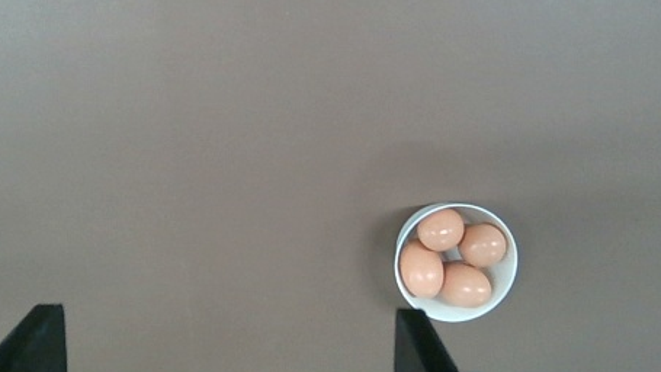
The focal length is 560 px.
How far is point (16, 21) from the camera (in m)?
0.555
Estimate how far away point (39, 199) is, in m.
0.578
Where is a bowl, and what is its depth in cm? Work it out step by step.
Position in the image: (499, 273)
Edge pixels: (456, 202), (456, 321)
Span in pixels = 321 - 202 = 119 px
Physical span ~ 11.5 cm
Depth = focal length * physical span / span in pixels = 560 * 11.5 / 119 = 54.1 cm
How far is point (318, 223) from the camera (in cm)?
58.1
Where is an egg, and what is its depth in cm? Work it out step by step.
Position in the image: (422, 265)
Edge pixels: (422, 244), (422, 297)
Span in pixels = 297 - 244 = 53 px
Physical span ~ 4.9 cm
Depth = focal length * physical span / span in pixels = 560 * 4.9 / 53 = 51.8 cm
